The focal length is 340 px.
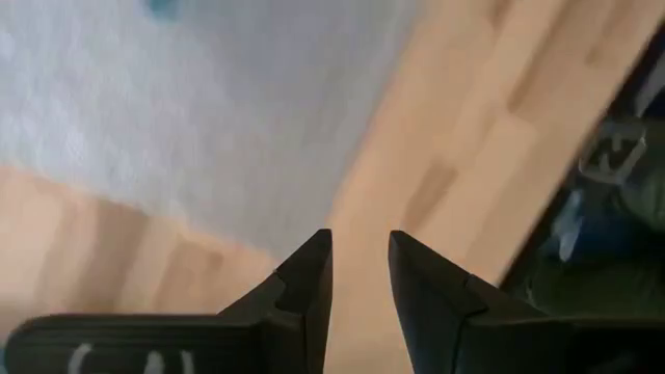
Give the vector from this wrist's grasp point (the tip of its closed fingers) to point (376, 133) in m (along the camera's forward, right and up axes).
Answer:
(0.202, 0.028, 0.071)

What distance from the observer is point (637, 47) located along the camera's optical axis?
31.8cm

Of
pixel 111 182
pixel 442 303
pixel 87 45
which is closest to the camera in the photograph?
pixel 442 303

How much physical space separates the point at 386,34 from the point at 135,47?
0.208 m

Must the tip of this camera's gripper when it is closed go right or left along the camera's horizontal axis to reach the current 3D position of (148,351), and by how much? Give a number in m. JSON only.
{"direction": "left", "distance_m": 0.030}

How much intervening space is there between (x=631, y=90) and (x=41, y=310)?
60.9 centimetres

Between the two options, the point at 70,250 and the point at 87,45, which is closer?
the point at 87,45

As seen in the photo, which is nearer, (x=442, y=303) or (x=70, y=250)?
(x=442, y=303)

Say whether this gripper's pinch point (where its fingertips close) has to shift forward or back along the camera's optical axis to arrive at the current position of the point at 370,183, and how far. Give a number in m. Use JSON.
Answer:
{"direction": "forward", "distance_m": 0.213}

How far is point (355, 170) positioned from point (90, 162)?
0.767 feet

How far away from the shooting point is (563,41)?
309 millimetres

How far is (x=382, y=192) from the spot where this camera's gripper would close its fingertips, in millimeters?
220

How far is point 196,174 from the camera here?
0.990 ft

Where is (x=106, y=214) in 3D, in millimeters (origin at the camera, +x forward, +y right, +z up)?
(302, -207, -22)

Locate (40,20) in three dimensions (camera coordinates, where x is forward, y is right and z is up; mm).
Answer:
(260, -230, 132)

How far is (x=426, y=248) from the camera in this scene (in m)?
0.091

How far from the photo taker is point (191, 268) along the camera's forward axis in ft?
1.060

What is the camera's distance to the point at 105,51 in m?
0.270

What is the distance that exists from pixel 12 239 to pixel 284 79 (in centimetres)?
28.2

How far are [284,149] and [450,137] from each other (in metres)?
0.157

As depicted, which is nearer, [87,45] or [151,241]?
[87,45]

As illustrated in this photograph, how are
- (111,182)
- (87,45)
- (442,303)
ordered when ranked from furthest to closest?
(111,182) → (87,45) → (442,303)

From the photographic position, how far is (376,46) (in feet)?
0.957

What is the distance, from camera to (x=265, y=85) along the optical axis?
0.290 meters

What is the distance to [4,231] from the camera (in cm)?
29.6

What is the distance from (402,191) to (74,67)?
301mm

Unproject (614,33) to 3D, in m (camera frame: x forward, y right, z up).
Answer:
(0.313, 0.262, 0.147)
